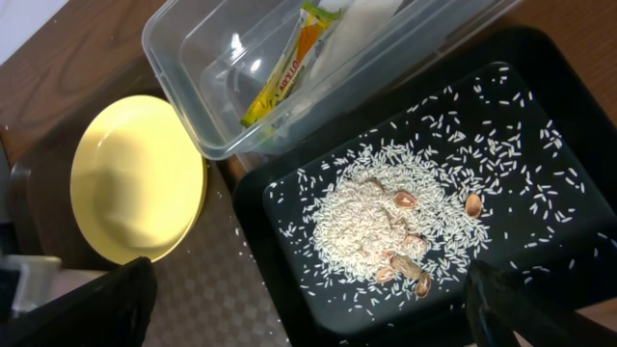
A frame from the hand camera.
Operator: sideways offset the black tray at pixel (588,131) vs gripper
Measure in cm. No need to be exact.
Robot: right: 20 cm
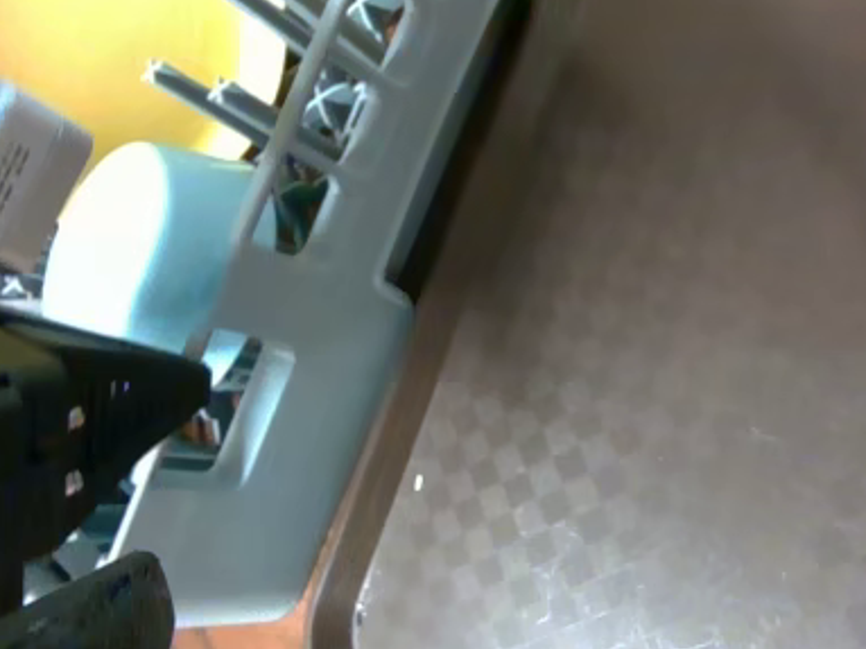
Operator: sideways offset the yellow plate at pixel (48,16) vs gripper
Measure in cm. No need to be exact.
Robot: left: 21 cm
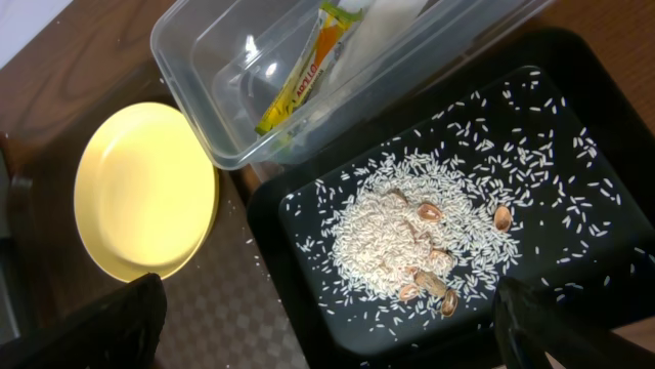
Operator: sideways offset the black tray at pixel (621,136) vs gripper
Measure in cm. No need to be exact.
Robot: right: 20 cm
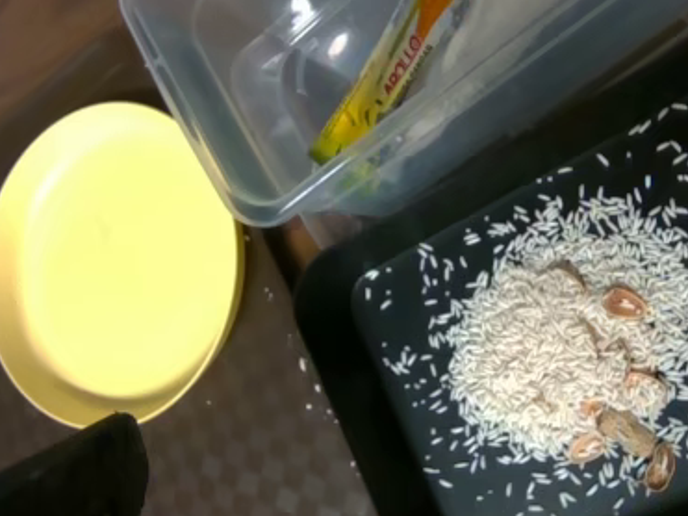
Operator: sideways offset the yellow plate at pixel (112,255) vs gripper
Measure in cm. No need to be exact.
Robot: left: 19 cm
